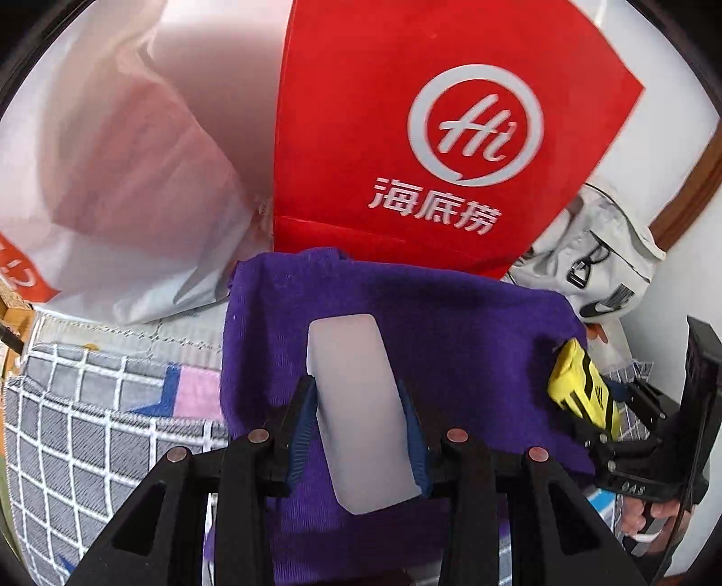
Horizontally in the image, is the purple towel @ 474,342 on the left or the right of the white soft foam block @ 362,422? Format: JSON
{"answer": "right"}
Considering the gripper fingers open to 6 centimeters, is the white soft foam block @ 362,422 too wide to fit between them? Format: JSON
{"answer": false}
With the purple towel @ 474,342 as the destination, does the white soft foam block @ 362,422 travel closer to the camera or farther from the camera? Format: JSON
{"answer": "farther"}
